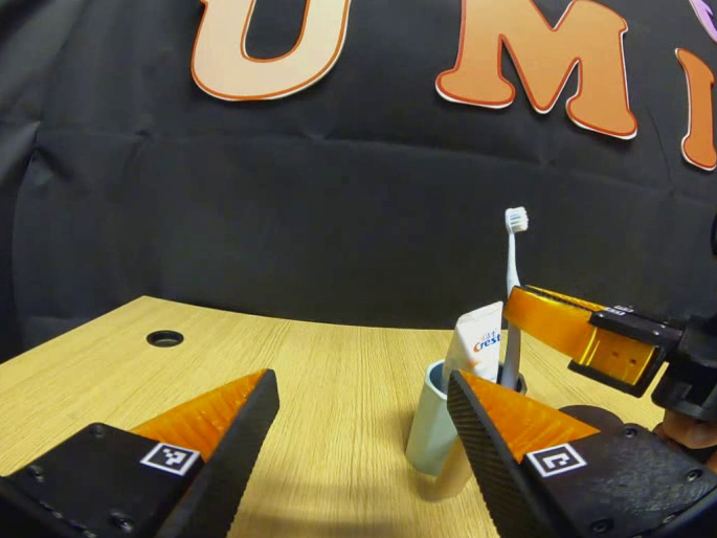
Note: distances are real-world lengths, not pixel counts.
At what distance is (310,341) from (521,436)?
460 mm

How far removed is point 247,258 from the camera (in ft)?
1.78

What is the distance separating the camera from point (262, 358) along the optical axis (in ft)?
1.50

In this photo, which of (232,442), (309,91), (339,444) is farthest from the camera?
(309,91)

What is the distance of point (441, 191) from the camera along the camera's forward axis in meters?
0.49

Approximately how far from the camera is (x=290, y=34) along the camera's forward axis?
0.40 metres

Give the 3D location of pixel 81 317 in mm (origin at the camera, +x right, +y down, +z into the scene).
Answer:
(-566, 136, 507)

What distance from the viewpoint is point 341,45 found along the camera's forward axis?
400 millimetres

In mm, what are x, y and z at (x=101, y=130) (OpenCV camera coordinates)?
(-492, -278, 440)

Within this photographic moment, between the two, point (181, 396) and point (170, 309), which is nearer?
point (181, 396)

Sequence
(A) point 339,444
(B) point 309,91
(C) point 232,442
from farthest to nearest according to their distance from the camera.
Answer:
(B) point 309,91 → (A) point 339,444 → (C) point 232,442

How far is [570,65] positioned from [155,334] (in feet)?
2.79

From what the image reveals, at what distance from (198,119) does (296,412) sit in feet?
1.70

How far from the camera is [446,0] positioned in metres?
0.36

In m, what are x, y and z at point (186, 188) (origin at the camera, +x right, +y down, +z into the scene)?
(-0.293, -0.147, 0.501)

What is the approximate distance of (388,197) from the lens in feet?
1.63

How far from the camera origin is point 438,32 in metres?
0.39

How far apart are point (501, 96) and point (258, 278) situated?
0.53 meters

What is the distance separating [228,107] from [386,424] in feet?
1.84

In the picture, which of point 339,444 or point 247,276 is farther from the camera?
point 247,276

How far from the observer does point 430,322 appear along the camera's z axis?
1.886 feet

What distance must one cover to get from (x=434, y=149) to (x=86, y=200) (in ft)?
2.11

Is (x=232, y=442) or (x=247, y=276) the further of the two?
(x=247, y=276)
